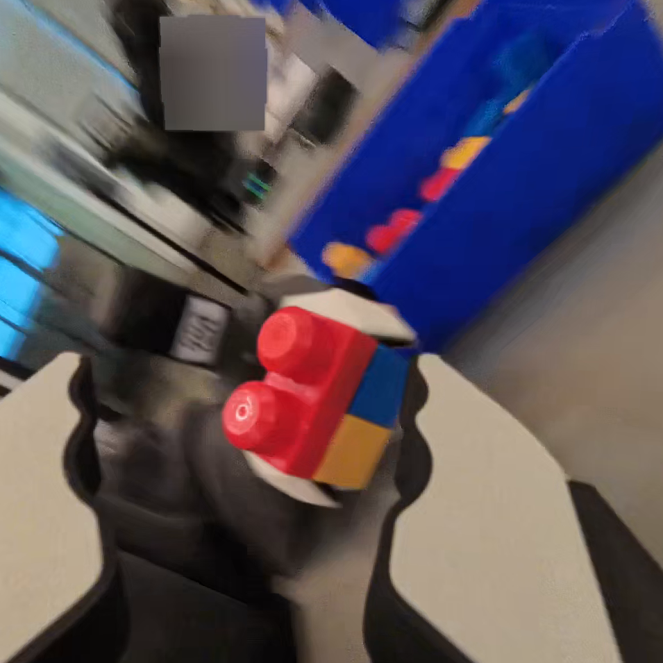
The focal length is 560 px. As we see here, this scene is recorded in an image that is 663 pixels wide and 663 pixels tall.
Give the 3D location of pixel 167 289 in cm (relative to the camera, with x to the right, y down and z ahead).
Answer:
(-9.8, -2.2, 31.6)

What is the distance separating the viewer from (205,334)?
349 millimetres

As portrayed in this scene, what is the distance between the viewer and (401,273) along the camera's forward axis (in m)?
0.423

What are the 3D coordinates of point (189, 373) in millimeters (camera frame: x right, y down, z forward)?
(-947, 291, 3473)

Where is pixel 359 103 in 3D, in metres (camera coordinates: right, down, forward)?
(0.027, -0.332, 0.901)

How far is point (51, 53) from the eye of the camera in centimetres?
447.0

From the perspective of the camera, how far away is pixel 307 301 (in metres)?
0.300

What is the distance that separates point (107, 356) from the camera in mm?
4202

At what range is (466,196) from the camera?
405 millimetres

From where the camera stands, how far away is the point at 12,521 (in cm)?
7.1

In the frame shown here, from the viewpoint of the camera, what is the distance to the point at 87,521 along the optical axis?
7.3cm

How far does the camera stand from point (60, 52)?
176.38 inches
